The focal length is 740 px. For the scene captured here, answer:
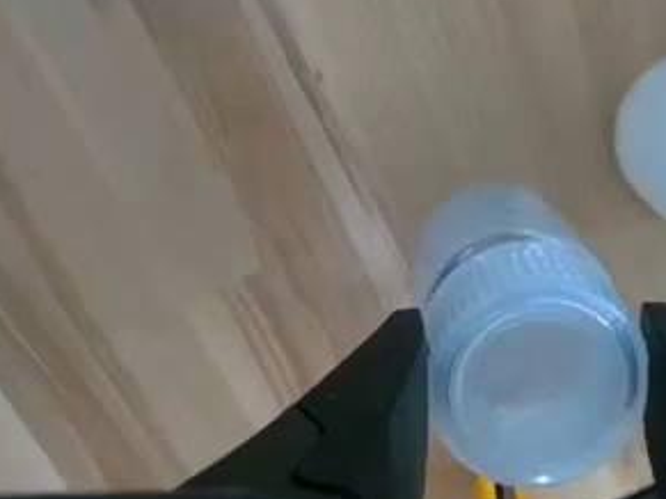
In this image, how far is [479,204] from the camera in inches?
5.62

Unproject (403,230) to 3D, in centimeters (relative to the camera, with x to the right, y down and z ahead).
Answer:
(1.6, -0.4, 15.7)

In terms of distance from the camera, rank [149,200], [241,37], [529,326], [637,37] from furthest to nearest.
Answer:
[149,200]
[241,37]
[637,37]
[529,326]

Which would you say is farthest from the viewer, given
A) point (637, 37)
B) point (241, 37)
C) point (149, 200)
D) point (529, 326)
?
point (149, 200)

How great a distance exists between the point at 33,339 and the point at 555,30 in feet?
0.90

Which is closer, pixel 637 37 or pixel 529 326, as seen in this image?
pixel 529 326

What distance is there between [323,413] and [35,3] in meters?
0.28

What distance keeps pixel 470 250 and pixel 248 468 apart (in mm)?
58

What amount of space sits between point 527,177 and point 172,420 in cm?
24.3

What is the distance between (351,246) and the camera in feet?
1.04

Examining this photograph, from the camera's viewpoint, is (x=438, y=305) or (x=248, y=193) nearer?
(x=438, y=305)

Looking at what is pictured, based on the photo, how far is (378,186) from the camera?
6.09 inches

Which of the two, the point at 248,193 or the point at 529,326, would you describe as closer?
the point at 529,326

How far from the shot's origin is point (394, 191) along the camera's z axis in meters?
0.15

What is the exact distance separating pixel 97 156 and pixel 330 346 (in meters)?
0.12

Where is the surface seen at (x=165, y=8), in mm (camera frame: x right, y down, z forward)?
(-63, -93, 296)

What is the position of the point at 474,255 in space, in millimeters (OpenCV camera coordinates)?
(21, 1, 108)

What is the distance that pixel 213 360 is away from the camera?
337 mm

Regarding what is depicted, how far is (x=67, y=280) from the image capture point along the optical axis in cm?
33.3

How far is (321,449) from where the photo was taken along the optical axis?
0.07 metres

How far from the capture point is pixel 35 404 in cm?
35.2

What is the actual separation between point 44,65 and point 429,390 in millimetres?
261

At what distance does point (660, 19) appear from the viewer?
0.14m
